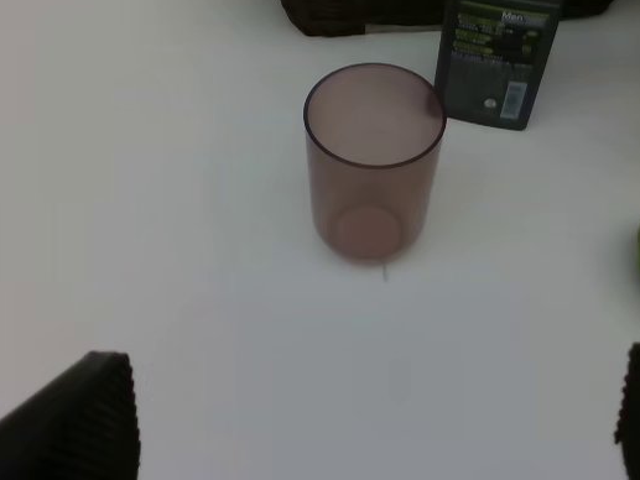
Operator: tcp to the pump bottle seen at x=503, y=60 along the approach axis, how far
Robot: About 0.329 meters.
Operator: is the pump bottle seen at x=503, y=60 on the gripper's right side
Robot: Yes.
